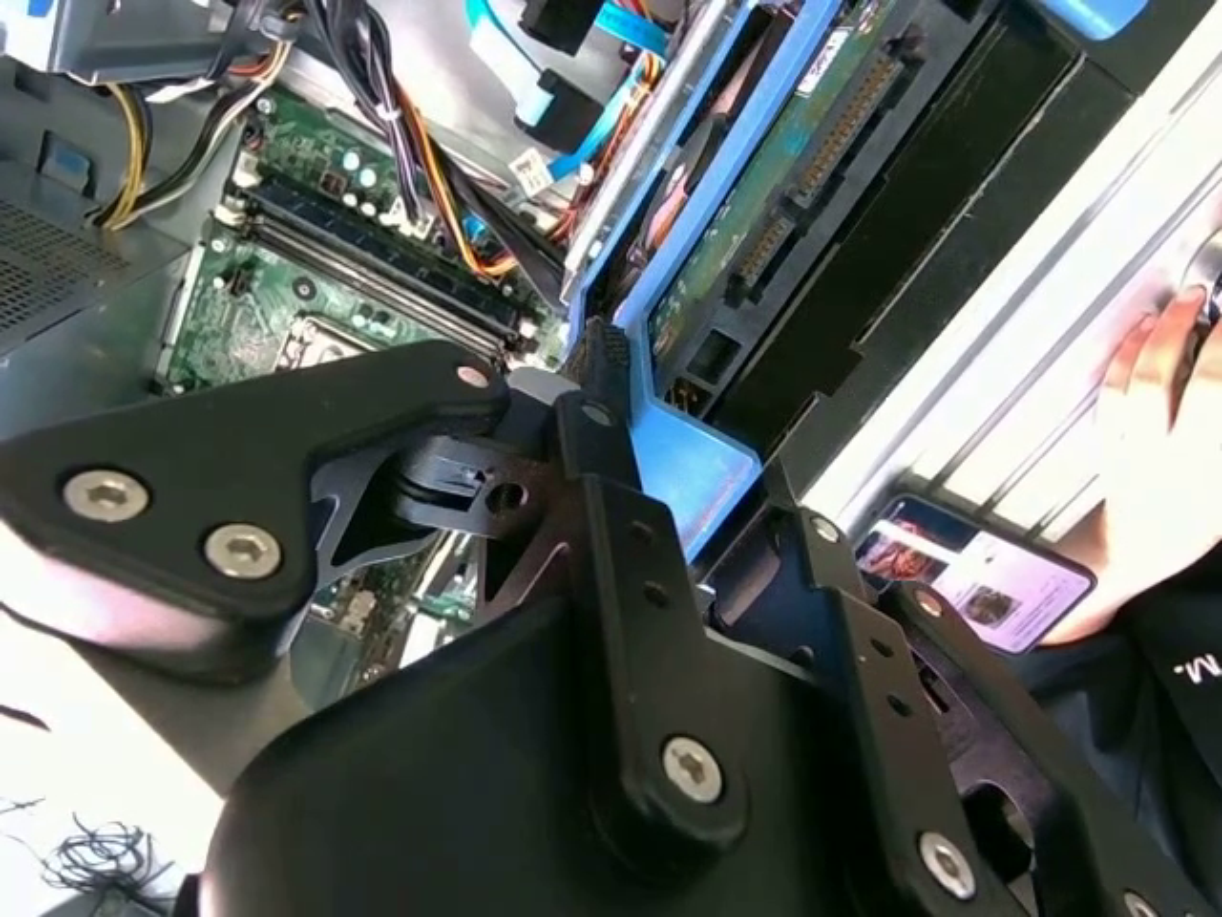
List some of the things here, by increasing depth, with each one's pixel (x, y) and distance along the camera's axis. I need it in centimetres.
- green motherboard: [850, 42], 12.3 cm
- black cable bundle: [356, 37], 26.5 cm
- black cable bundle: [186, 172], 34.4 cm
- green motherboard: [323, 151], 34.4 cm
- green motherboard: [249, 312], 38.3 cm
- smartphone: [1011, 593], 48.2 cm

